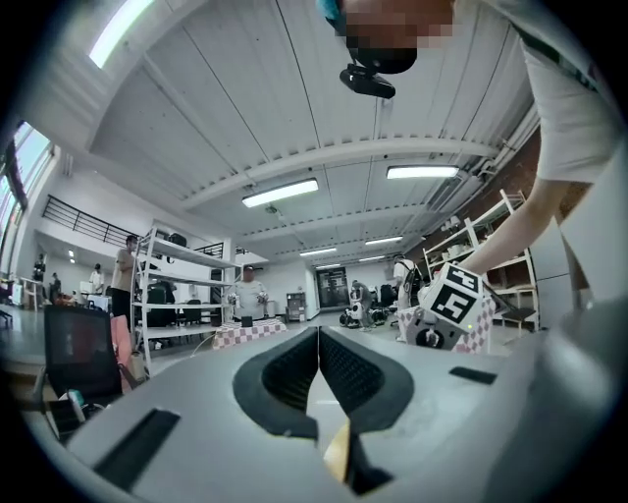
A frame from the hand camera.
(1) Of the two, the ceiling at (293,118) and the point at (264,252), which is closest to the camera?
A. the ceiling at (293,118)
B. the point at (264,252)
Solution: A. the ceiling at (293,118)
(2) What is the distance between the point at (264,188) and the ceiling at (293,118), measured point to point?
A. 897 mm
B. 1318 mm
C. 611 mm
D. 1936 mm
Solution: B. 1318 mm
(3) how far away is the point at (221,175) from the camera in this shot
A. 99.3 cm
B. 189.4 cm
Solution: B. 189.4 cm
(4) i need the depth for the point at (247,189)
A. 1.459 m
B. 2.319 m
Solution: B. 2.319 m
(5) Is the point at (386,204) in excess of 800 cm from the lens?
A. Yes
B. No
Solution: B. No
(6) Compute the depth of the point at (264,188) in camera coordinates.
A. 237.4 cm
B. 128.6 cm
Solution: A. 237.4 cm
